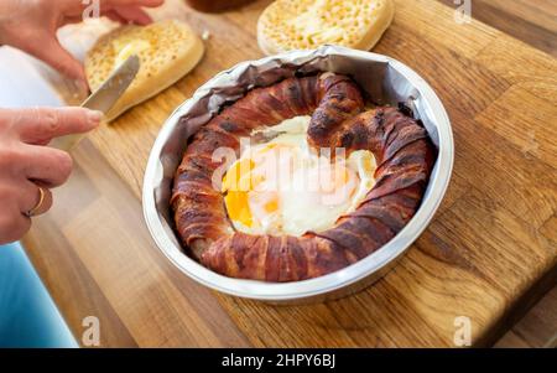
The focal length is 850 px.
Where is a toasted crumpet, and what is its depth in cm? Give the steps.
Pixel: (154, 57)
Opposite edges: (87, 78), (201, 41)
Size in the image = √((201 - 87)² + (78 - 41)²) = 120 px
Real size ≈ 10.0 cm
Distance from the camera = focal length × real size / size in the image = 850 × 10.0 / 120 = 70.8 cm
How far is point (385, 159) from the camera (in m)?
0.556
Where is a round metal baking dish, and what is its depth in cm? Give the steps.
Pixel: (266, 73)
Opposite edges: (145, 217), (444, 110)
Size in the image = √((444 - 145)² + (217 - 110)²) = 318 px
Real size ≈ 22.2 cm
Distance from the camera = focal length × real size / size in the image = 850 × 22.2 / 318 = 59.3 cm
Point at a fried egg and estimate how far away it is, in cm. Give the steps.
Pixel: (293, 184)
Opposite edges: (224, 193), (374, 172)
Size in the image = √((374 - 224)² + (193 - 172)²) = 151 px
Real size ≈ 10.2 cm
Distance from the camera = focal length × real size / size in the image = 850 × 10.2 / 151 = 57.4 cm
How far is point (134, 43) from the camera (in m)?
0.721
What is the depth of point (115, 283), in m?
0.603
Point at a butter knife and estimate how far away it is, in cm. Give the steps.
Pixel: (104, 97)
Opposite edges: (60, 148), (138, 57)
Size in the image = √((138 - 60)² + (148 - 57)²) = 120 px
Real size ≈ 9.3 cm
Distance from the camera = focal length × real size / size in the image = 850 × 9.3 / 120 = 65.9 cm
